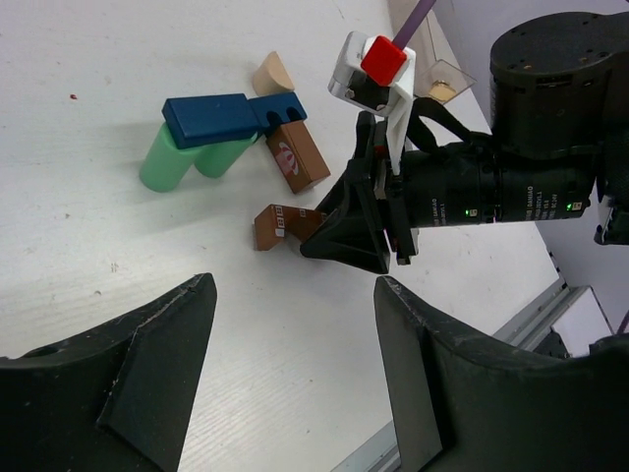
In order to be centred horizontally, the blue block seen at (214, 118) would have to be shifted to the right.
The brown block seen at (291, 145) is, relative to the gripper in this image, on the left.
